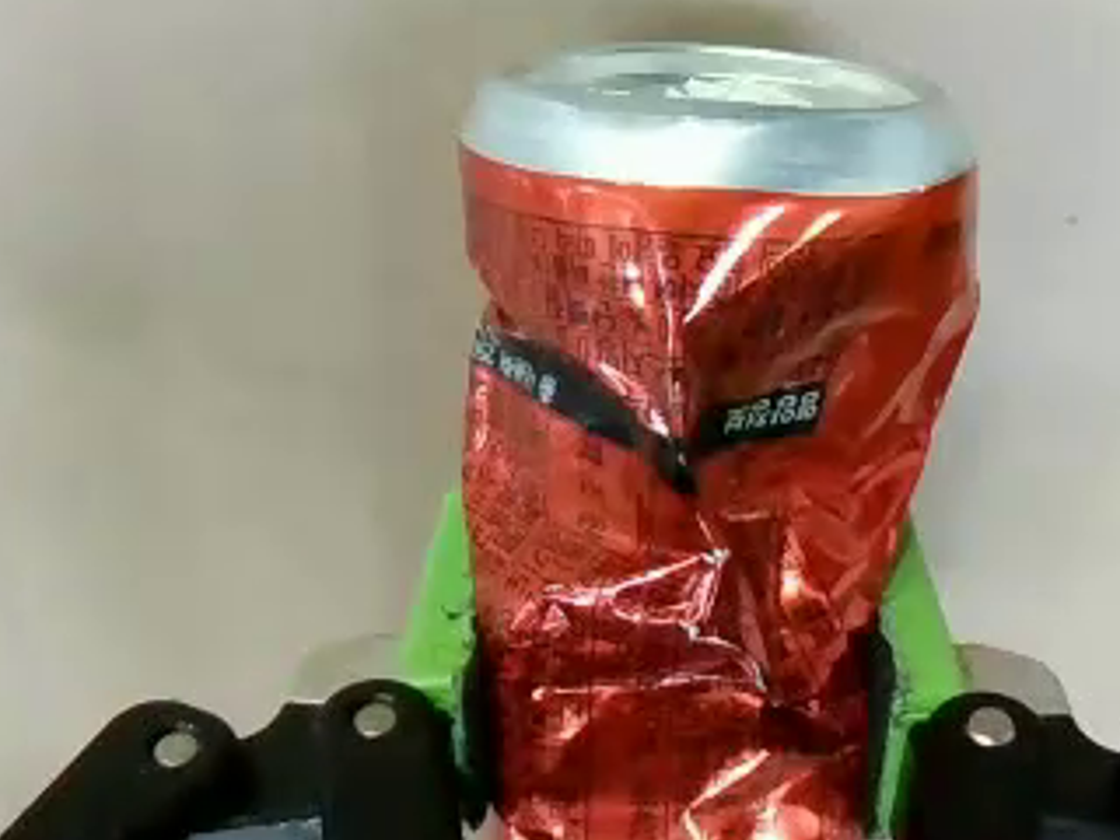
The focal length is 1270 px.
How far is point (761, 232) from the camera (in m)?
0.106
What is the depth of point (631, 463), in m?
0.113
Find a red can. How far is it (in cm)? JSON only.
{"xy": [722, 257], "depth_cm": 10.7}
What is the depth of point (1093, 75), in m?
0.153
